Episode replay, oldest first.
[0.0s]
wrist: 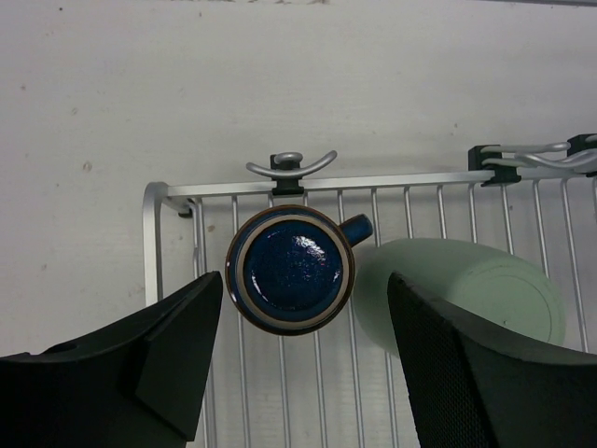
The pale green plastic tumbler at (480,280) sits 144 mm from the camera.
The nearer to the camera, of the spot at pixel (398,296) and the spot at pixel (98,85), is the spot at pixel (398,296).
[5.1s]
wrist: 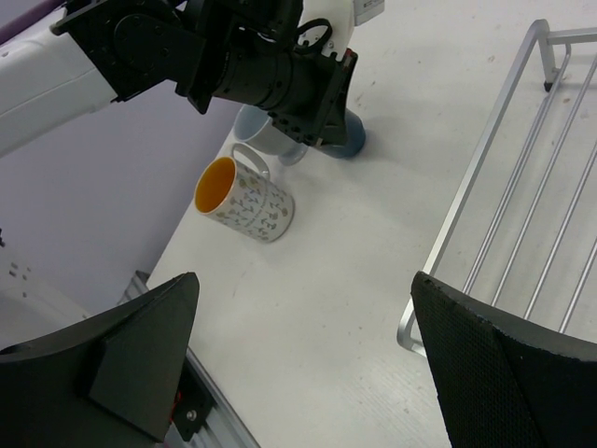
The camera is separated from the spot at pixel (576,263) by 306 mm.
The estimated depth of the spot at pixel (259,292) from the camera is 534 mm.
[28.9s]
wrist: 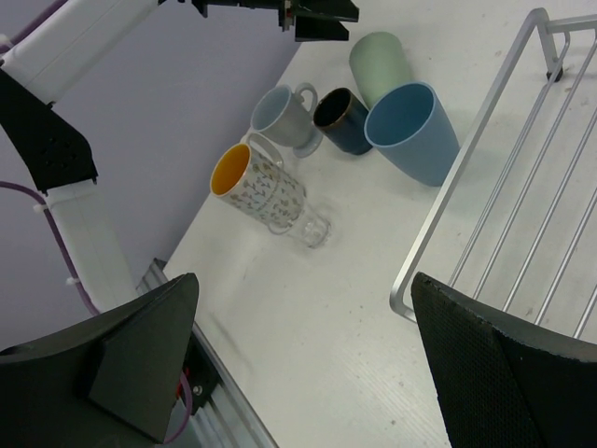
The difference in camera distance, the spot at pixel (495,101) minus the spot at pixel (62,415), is 244 mm.
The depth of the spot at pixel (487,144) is 404 mm.
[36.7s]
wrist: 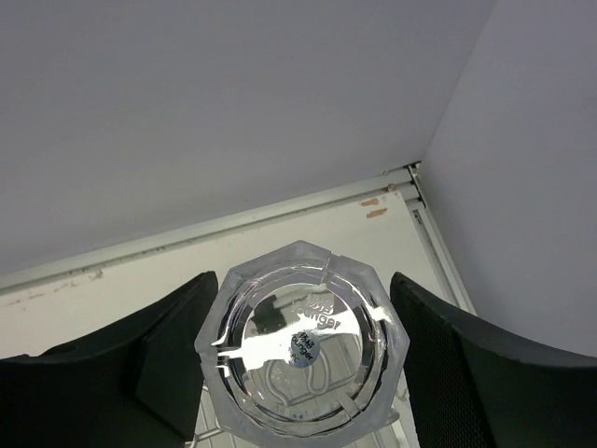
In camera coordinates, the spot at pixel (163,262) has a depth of 513 mm.
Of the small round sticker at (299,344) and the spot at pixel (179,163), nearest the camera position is the small round sticker at (299,344).
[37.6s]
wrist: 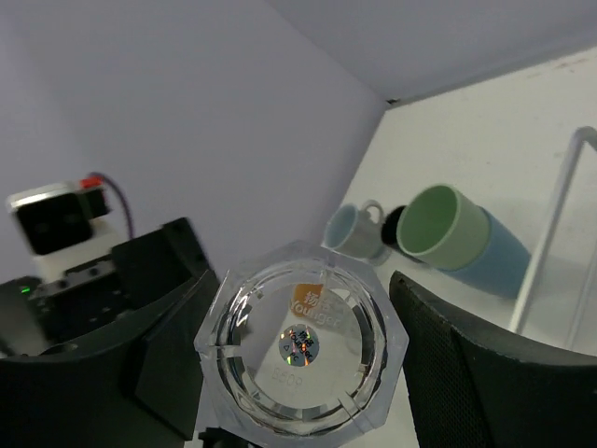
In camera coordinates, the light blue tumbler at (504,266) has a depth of 360 mm.
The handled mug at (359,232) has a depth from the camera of 588 mm.
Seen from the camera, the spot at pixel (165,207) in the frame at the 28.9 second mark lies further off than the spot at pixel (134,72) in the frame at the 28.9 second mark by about 119 mm.
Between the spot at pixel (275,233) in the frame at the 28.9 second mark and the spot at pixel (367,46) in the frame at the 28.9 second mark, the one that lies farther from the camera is the spot at pixel (275,233) in the frame at the 28.9 second mark.
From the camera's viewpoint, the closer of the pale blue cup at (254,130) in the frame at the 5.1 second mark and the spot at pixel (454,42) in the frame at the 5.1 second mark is the spot at pixel (454,42) in the frame at the 5.1 second mark.
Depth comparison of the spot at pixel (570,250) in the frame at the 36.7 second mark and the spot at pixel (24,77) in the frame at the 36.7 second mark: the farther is the spot at pixel (570,250) in the frame at the 36.7 second mark.
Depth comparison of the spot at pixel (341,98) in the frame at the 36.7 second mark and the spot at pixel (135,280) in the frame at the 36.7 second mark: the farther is the spot at pixel (135,280) in the frame at the 36.7 second mark.
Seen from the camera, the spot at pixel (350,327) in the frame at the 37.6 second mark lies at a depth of 121 mm.
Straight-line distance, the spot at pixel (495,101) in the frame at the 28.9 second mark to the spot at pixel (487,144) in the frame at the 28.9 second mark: 101 mm.
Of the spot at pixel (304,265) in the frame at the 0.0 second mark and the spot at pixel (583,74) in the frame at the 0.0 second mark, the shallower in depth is the spot at pixel (304,265) in the frame at the 0.0 second mark.
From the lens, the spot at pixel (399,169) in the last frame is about 722 mm away.
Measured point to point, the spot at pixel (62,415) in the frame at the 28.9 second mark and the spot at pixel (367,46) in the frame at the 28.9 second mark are 532 mm apart.
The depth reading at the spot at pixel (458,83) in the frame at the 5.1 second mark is 445 mm.
